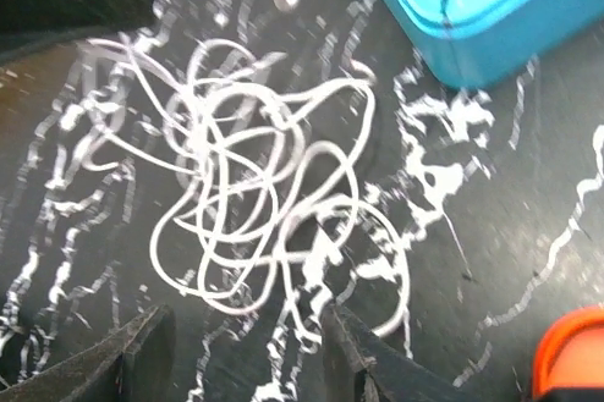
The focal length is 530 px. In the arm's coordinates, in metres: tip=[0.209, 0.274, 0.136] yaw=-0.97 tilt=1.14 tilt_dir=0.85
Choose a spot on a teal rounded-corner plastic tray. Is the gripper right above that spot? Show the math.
Teal rounded-corner plastic tray: at (486, 9)
Where the gripper would land: (373, 334)
Gap right in the picture ≈ 0.068 m
Gap up in the picture ≈ 0.117 m
Picture right, in the arm's axes = (cos(yaw), sin(yaw)) = (cos(-0.97), sin(-0.97)) = (0.565, -0.825)
Picture up, in the arm's axes = (-sin(yaw), cos(yaw)) = (0.825, 0.565)
Move = gap right × picture right + gap up × picture up = 0.068 × (0.565, -0.825) + 0.117 × (0.825, 0.565) = (0.135, 0.010) m
New position = tip + move = (0.209, 0.274) + (0.135, 0.010) = (0.344, 0.284) m
Length of the move = √(0.135² + 0.010²) = 0.135 m
Lined up (within 0.02 m)? 0.135 ≥ 0.02, so no
